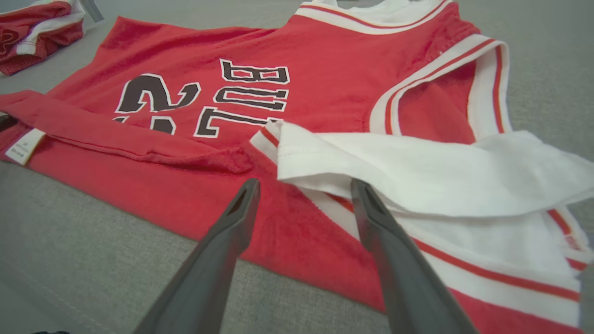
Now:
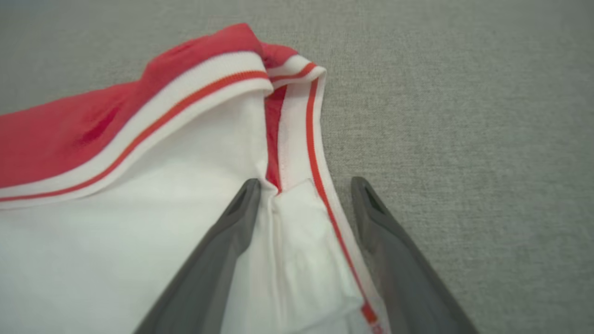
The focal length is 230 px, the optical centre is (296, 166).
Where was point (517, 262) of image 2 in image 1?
out of view
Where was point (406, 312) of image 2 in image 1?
on the gripper
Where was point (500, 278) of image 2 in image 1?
out of view
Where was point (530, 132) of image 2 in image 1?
out of view
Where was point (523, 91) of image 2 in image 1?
out of view
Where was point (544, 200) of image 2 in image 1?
out of view
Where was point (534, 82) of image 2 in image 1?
out of view
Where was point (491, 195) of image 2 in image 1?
out of view
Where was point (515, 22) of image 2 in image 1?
out of view
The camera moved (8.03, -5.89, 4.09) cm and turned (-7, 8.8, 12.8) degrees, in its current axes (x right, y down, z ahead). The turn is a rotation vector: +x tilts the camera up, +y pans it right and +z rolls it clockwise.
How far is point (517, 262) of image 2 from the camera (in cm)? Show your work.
In image 1: out of view, so can't triangulate
Depth ≈ 8.5 cm
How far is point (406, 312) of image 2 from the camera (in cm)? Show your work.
In image 1: it moves with the camera, so can't triangulate
Depth ≈ 5.7 cm
